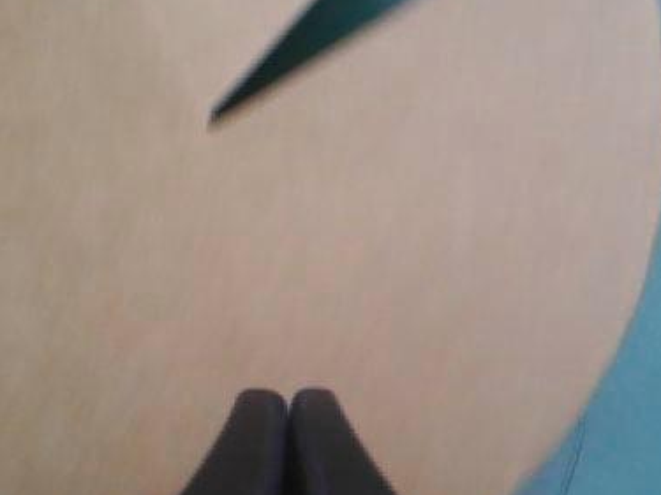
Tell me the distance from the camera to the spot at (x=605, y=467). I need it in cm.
19.9

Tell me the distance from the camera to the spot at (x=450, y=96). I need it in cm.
23.0

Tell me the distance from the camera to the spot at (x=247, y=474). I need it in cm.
9.4

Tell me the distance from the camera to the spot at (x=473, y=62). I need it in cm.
23.4

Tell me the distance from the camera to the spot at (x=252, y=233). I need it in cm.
21.6

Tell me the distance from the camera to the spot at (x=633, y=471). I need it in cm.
19.9

